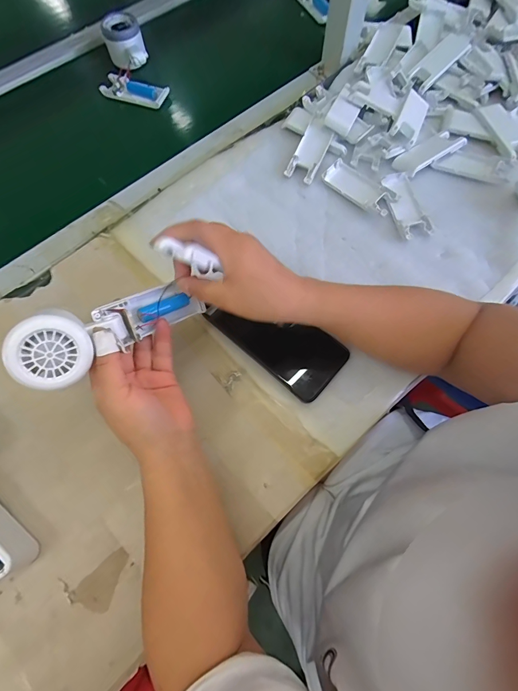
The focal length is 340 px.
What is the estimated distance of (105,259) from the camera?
433 millimetres

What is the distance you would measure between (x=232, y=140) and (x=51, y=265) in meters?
0.308

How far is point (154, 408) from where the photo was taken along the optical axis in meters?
0.273

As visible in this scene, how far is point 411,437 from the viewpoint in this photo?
0.462 meters

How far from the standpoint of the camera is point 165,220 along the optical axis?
1.462 feet

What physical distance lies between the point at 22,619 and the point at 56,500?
98mm

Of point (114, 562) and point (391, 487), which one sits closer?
point (114, 562)

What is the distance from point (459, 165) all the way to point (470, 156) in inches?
0.97

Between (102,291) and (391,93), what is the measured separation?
0.503 m

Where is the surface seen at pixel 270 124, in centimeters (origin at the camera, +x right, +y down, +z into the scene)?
(1.7, -32.8, 50.6)

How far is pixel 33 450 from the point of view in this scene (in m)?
0.362

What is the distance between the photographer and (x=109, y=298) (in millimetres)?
417

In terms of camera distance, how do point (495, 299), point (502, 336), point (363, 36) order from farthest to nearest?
point (363, 36)
point (495, 299)
point (502, 336)

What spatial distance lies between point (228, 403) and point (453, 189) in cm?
40.8

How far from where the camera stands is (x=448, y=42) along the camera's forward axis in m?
0.537

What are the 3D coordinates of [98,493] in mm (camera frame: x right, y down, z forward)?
(-163, 150, 346)

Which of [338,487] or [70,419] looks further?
[338,487]

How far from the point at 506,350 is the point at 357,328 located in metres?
0.119

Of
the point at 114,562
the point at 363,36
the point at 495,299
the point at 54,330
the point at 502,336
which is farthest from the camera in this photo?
the point at 363,36

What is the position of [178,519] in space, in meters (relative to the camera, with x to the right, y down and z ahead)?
(-0.063, 0.136, 0.267)

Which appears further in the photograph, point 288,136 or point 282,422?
point 288,136

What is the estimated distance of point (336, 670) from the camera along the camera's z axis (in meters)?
0.252

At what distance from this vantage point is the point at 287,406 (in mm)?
368
